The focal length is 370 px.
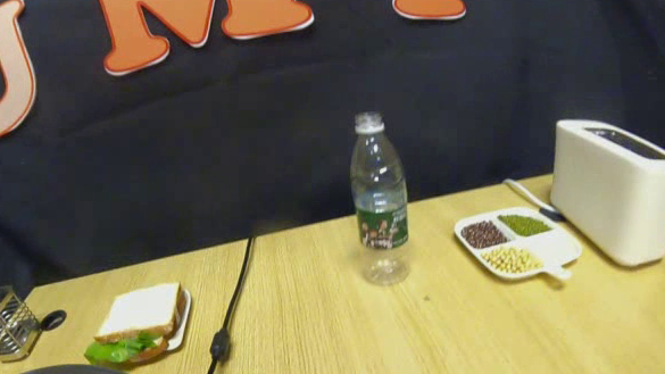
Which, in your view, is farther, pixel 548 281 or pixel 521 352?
pixel 548 281

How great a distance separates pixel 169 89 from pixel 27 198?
0.378 meters

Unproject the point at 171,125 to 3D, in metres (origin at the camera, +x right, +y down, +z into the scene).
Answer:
(-0.262, -0.127, 0.566)

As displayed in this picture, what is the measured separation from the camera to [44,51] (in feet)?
1.456

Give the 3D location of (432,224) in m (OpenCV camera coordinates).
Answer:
(0.159, 0.060, 0.558)

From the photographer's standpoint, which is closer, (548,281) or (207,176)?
(548,281)

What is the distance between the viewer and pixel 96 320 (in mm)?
411

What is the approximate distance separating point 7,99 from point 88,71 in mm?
172

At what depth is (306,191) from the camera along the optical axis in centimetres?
66.4

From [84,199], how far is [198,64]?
13.94 inches

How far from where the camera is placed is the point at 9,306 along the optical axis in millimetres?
325

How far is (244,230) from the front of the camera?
0.667 m

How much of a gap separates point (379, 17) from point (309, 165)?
33.3cm

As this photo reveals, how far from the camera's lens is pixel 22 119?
0.469 metres

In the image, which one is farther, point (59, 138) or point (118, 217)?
point (118, 217)

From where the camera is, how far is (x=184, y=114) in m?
0.566

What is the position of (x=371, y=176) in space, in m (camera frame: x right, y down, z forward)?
(0.042, -0.013, 0.390)

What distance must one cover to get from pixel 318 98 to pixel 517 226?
1.267ft

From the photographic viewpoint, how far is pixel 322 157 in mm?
647

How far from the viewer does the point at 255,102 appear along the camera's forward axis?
58.8cm

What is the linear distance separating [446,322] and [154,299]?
13.68 inches

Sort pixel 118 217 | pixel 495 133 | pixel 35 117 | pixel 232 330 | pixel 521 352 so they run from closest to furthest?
pixel 521 352 → pixel 232 330 → pixel 35 117 → pixel 118 217 → pixel 495 133

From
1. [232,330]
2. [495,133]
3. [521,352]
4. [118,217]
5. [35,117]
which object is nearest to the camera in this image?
[521,352]
